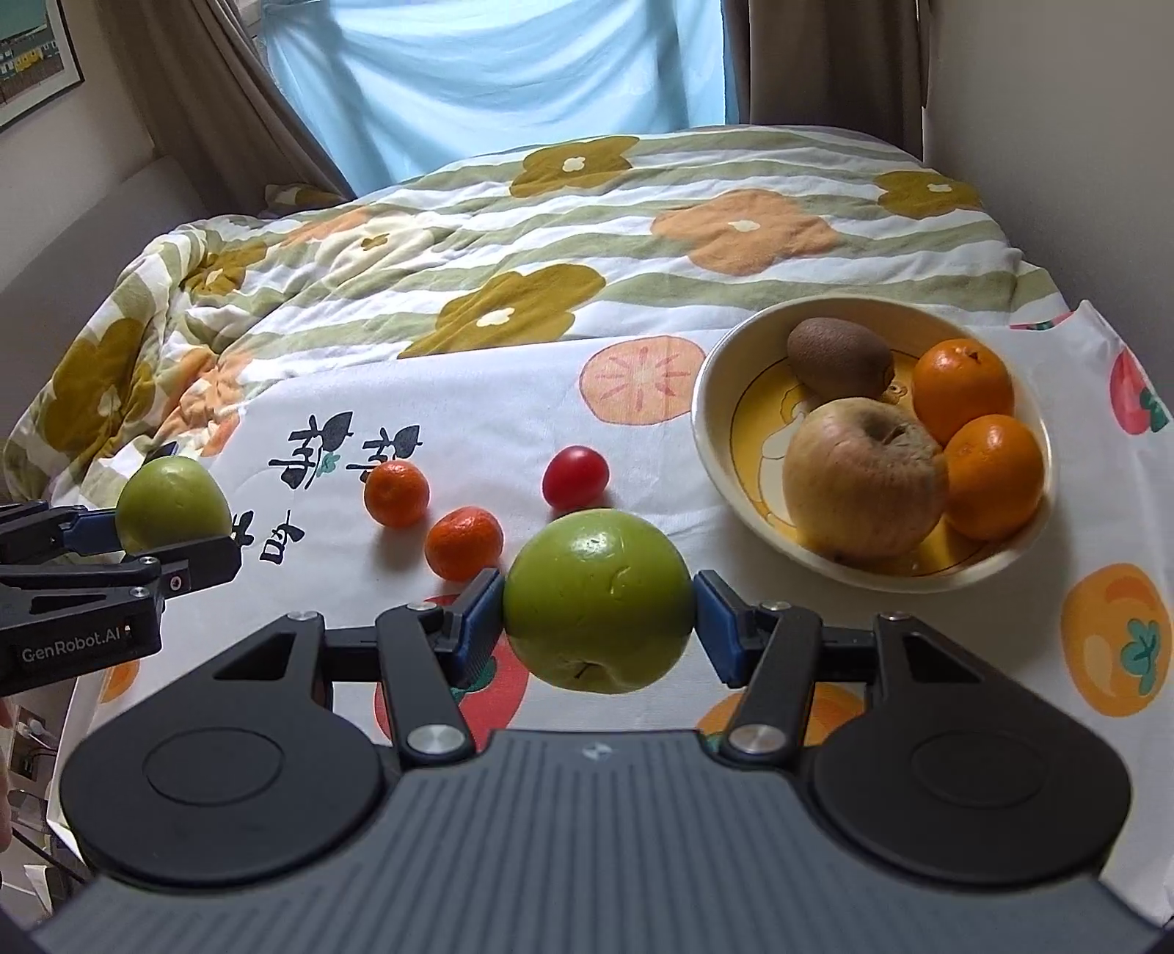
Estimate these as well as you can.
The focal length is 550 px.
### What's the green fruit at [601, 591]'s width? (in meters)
Approximately 0.046 m.

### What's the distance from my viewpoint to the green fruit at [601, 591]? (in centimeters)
Maybe 12.0 cm.

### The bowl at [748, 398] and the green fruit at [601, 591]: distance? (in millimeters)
I'd say 208 mm.

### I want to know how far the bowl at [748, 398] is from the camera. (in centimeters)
Its depth is about 30.0 cm.

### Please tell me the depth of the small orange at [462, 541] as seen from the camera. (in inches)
Roughly 9.7 in from the viewpoint.

